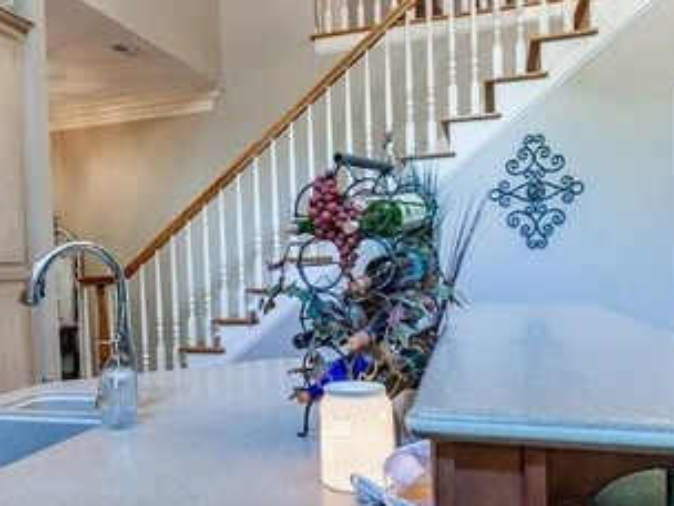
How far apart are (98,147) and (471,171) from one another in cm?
348

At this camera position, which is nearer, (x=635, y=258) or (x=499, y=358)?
(x=499, y=358)

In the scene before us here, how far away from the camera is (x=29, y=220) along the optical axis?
3256mm

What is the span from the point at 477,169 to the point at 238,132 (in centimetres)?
237

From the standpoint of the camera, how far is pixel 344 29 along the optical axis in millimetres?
5568

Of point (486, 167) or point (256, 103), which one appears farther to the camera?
point (256, 103)

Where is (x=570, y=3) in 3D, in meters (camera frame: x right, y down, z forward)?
(1.30, -1.42, 4.48)

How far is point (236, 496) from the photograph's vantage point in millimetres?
1040

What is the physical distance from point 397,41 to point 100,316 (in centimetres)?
285

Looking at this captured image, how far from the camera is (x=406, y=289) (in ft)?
4.07

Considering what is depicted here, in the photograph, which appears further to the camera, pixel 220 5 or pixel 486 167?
pixel 220 5

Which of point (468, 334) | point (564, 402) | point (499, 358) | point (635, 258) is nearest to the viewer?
point (564, 402)

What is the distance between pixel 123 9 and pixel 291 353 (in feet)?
7.36

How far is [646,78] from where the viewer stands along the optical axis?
4005mm

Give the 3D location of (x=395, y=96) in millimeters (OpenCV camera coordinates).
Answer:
(387, -1099, 5311)

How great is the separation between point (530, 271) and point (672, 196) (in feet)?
2.49

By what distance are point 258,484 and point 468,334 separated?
0.55 m

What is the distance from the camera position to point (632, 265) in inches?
157

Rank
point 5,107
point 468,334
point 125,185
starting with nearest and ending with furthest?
point 468,334 → point 5,107 → point 125,185

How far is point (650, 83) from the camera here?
4.00 metres

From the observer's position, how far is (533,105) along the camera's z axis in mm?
4066

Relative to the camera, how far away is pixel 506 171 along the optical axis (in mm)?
4078

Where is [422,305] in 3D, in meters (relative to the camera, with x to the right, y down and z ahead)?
(0.14, 0.09, 1.25)
